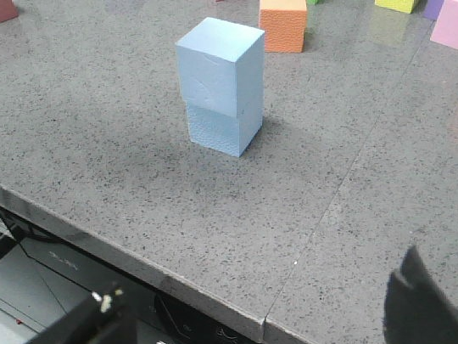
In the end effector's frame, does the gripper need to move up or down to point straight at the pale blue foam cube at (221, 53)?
In gripper coordinates, pointing straight at the pale blue foam cube at (221, 53) requires the gripper to move up.
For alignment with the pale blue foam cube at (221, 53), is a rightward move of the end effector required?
No.
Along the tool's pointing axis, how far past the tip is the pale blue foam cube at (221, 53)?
Ignoring sideways offset, the pale blue foam cube at (221, 53) is ahead of the fingertips along the gripper's axis by 27.5 centimetres.
